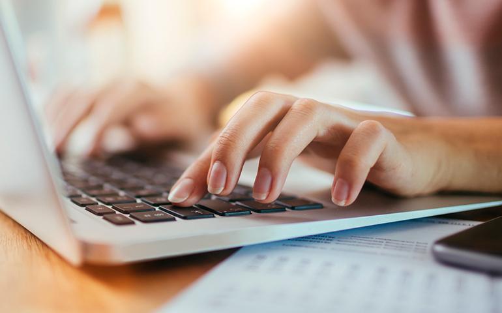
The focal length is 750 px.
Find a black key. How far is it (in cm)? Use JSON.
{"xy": [223, 208], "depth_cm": 33.8}
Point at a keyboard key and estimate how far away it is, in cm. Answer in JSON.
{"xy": [186, 212], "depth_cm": 32.8}
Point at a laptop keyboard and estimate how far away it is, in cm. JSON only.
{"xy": [151, 192], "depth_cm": 39.0}
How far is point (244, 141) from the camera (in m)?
0.343
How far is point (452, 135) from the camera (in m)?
0.419
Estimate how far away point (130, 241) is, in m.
0.280
